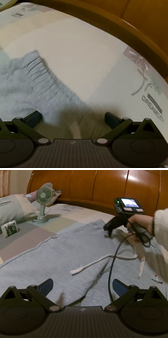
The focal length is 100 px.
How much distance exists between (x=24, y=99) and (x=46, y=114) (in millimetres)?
37

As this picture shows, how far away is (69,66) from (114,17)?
25.9 centimetres

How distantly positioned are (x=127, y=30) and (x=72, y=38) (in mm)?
198

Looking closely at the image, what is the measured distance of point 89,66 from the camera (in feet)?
0.59

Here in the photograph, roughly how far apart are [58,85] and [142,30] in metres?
0.32

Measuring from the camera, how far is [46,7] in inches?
12.65

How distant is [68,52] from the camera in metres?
0.19

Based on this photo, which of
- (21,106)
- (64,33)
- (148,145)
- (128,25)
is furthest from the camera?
(128,25)

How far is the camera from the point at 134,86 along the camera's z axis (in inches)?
7.15

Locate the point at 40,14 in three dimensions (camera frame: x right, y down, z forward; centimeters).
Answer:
(-15.1, -26.2, 27.3)

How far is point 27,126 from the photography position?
0.215 feet

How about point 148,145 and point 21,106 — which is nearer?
point 148,145

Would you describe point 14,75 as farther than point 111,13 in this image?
No

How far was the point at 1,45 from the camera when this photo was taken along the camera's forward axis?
167mm

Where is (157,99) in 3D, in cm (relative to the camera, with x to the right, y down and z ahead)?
(17.1, 3.2, 18.1)

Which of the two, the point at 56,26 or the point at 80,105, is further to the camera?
the point at 56,26

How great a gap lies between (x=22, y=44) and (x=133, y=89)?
0.25 meters

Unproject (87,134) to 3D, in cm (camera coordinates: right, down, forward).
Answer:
(0.5, 6.6, 11.9)

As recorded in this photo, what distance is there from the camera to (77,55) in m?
0.19

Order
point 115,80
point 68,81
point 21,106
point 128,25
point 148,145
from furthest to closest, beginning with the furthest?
point 128,25
point 115,80
point 68,81
point 21,106
point 148,145

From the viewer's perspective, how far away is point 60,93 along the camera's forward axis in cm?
13.4

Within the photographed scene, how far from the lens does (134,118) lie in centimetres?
14.7

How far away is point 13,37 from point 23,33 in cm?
3.0
